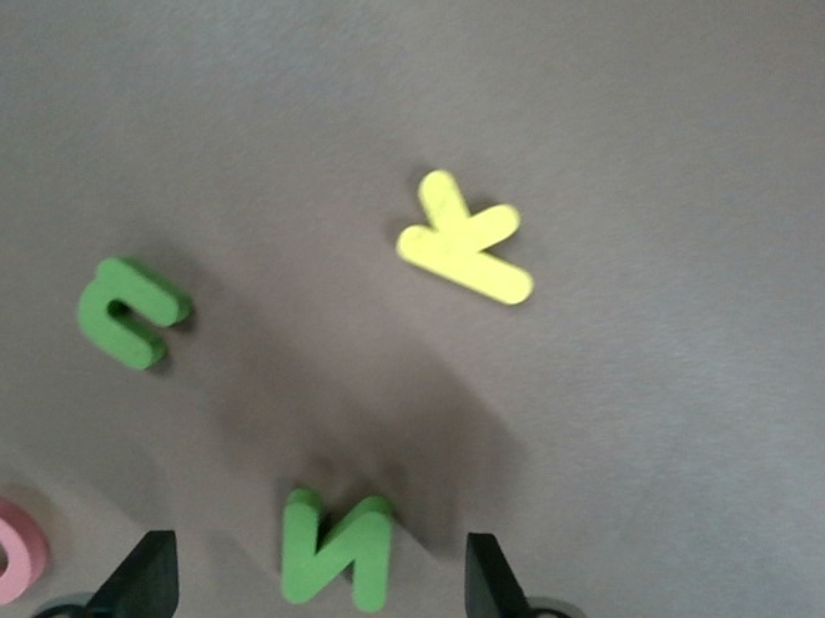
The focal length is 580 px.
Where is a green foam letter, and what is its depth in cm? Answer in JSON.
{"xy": [360, 541], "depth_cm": 15.5}
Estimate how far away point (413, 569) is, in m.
0.166
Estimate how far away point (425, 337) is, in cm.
14.9
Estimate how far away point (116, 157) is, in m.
0.147
